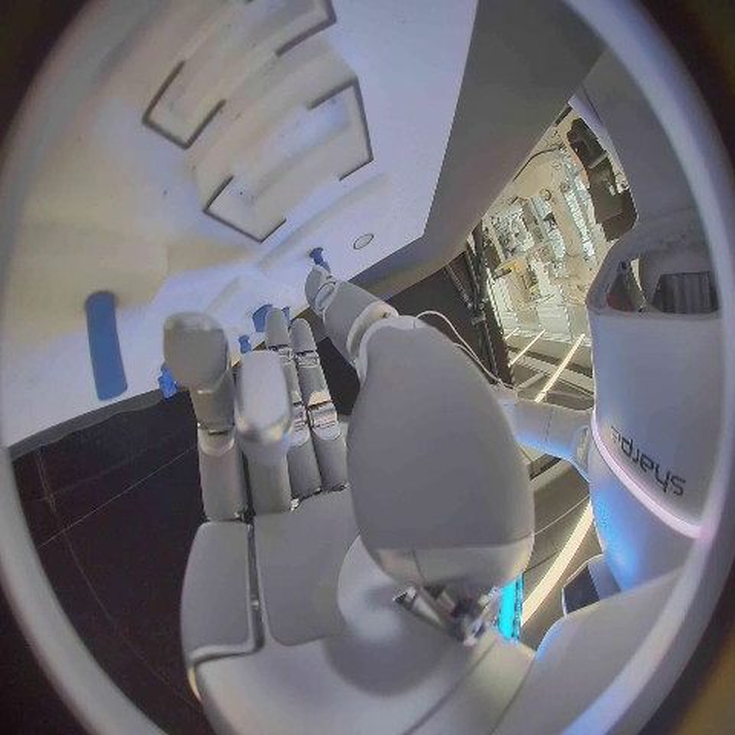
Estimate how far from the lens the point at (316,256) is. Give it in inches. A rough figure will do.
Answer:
6 inches
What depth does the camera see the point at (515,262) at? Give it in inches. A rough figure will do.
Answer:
95 inches
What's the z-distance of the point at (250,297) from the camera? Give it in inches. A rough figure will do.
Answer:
7 inches
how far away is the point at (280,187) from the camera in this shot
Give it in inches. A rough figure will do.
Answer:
3 inches
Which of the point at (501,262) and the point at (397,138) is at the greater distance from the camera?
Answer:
The point at (501,262)
